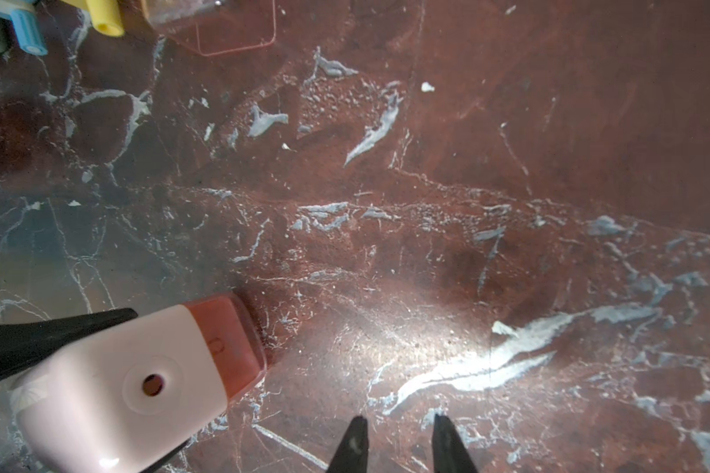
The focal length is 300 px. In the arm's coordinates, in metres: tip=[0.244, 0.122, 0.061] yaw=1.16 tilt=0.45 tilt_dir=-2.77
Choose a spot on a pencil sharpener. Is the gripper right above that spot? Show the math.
Pencil sharpener: at (119, 395)
Spot straight below the gripper: (435, 357)
Gap right in the image ~ -0.106 m
Gap up in the image ~ 0.001 m
Image right, in the arm's axes = (cos(yaw), sin(yaw)) = (cos(1.16), sin(1.16)) = (0.399, 0.917)
Image up, in the arm's axes = (-sin(yaw), cos(yaw)) = (-0.917, 0.399)
Move = gap right * image right + gap up * image up = -0.106 * (0.399, 0.917) + 0.001 * (-0.917, 0.399) = (-0.043, -0.097) m
Goal = tip + move = (0.244, 0.122) + (-0.043, -0.097) = (0.201, 0.025) m
Length of the move = sqrt((-0.043)**2 + (-0.097)**2) = 0.106 m
Lined up (within 0.02 m)? 0.106 >= 0.02, so no
